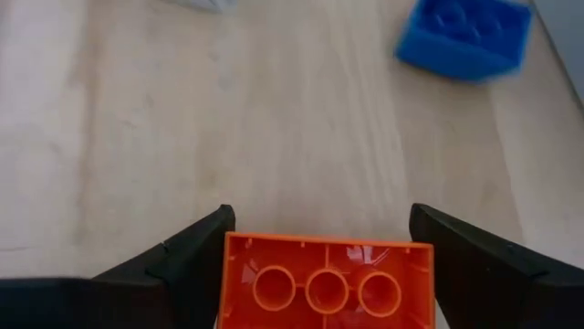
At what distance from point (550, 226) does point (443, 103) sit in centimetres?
7.1

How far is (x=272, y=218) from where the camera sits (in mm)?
127

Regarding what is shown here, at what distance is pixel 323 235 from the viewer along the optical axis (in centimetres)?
12.6

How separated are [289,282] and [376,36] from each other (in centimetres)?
12.9

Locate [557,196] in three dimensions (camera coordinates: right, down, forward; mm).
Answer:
(120, 13, 133)

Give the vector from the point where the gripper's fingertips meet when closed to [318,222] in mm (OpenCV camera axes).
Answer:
(0, 5, 18)

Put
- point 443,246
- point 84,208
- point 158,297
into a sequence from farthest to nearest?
1. point 84,208
2. point 443,246
3. point 158,297

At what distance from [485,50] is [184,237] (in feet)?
0.46

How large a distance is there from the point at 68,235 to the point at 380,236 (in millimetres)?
133

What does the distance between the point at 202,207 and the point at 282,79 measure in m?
0.07

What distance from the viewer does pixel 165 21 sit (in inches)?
5.89

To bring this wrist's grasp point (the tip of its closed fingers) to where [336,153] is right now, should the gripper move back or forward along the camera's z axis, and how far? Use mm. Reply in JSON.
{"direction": "forward", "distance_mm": 26}

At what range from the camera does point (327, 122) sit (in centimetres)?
13.9

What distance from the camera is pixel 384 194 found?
13.1 cm

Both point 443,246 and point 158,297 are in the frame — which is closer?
point 158,297

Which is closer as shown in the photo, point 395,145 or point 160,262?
point 160,262

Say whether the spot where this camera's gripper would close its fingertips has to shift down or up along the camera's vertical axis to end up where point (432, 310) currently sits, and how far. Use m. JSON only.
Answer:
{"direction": "down", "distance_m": 0.022}

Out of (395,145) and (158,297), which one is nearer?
(158,297)

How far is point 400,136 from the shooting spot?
13.8 cm

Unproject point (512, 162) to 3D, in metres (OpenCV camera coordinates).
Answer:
(0.102, -0.002, 0.136)

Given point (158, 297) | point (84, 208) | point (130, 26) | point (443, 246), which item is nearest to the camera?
point (158, 297)

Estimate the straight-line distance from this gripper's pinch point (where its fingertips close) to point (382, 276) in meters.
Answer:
0.03

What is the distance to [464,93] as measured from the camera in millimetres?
144

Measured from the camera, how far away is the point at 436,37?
0.12 m

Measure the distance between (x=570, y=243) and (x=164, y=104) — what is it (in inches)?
7.60

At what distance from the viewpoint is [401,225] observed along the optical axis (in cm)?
12.8

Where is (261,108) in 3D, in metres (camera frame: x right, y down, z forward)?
(-0.015, -0.028, 0.140)
